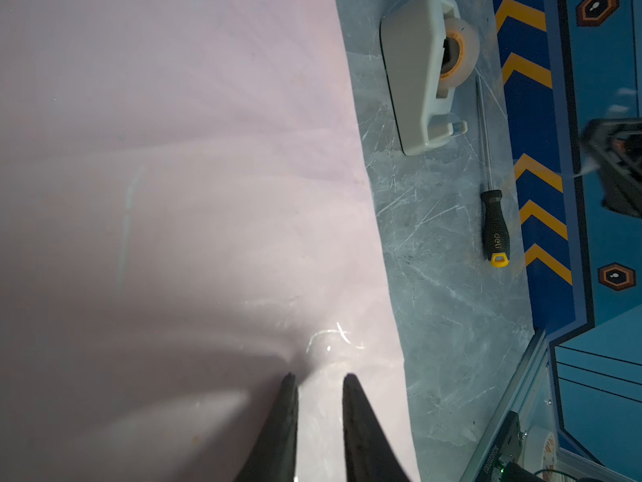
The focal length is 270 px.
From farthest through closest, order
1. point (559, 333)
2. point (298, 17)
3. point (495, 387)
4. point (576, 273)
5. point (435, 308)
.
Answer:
point (559, 333) > point (576, 273) > point (495, 387) > point (435, 308) > point (298, 17)

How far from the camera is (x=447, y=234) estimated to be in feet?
1.05

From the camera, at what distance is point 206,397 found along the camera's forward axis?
78 millimetres

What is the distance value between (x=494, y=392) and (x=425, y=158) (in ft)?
1.13

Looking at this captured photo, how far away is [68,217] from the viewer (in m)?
0.06

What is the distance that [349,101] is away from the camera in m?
0.12

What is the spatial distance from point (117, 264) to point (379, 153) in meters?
0.22

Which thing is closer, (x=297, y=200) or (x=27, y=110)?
(x=27, y=110)

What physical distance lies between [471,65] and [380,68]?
0.08 meters

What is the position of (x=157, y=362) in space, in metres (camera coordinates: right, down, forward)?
(-0.042, 0.029, 0.070)

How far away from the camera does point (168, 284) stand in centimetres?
7.2

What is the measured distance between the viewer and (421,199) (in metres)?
0.29

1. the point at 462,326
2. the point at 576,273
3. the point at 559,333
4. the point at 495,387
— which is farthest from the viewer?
the point at 559,333

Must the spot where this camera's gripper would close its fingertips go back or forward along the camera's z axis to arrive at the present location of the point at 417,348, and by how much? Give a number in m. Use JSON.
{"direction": "forward", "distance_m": 0.185}

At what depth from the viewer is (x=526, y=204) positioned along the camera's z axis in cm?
52.2

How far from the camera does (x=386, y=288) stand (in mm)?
126

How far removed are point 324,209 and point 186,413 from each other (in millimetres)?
74

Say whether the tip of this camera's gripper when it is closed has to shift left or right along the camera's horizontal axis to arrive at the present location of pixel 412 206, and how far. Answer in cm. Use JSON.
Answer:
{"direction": "right", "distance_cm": 9.4}

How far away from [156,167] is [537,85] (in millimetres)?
614

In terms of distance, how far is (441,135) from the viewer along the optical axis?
241mm

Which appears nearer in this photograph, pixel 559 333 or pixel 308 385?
pixel 308 385

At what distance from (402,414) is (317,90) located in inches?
5.56

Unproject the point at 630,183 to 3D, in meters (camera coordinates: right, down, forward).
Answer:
(0.217, -0.038, 0.189)

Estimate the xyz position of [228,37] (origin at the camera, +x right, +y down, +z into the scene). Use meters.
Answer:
(-0.029, -0.059, 0.082)

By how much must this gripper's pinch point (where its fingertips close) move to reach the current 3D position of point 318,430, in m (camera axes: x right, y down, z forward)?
(0.000, 0.018, 0.009)

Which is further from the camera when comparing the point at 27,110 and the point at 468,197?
the point at 468,197

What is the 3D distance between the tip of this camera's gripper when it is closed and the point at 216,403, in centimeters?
3.4
